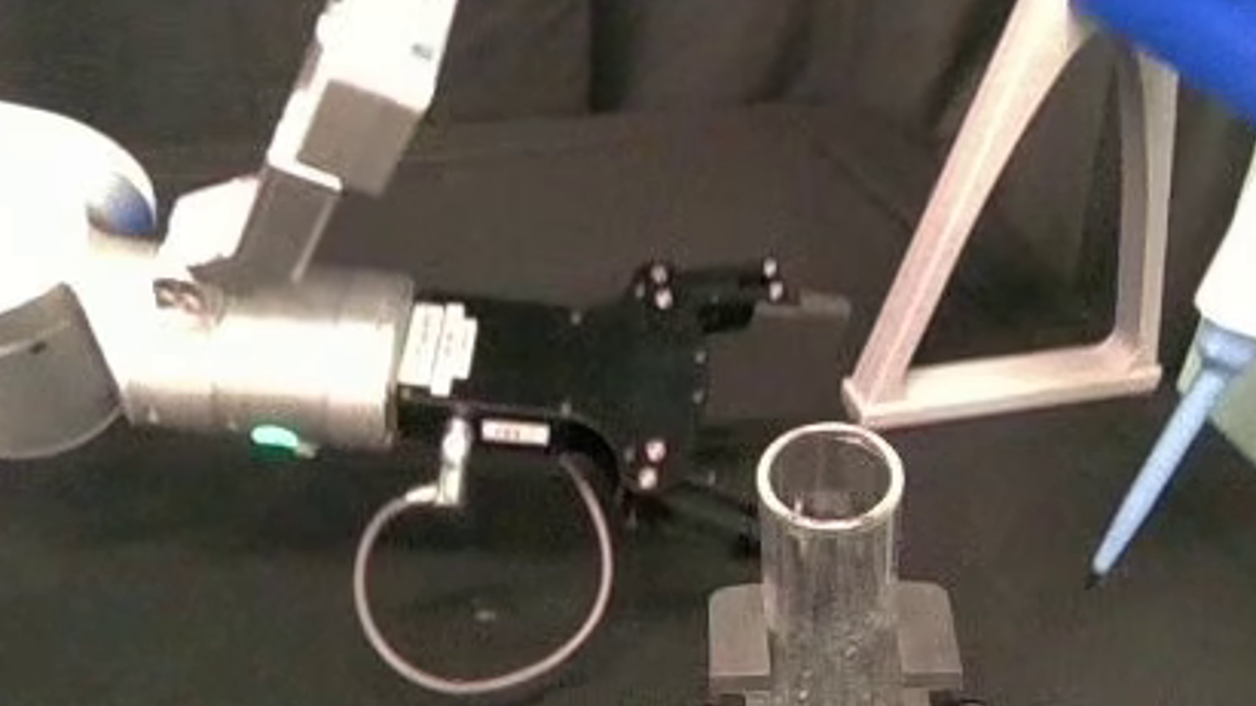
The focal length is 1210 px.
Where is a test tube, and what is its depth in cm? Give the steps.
Position in the image: (832, 478)
Opposite edges: (771, 644), (896, 644)
Size in pixels = 896 - 771 = 125 px
Real size ≈ 1.5 cm
Depth = focal length · real size / size in pixels = 1210 · 1.5 / 125 = 14.5 cm
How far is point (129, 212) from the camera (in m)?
0.385
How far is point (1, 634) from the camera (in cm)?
41.5
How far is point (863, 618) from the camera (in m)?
0.137
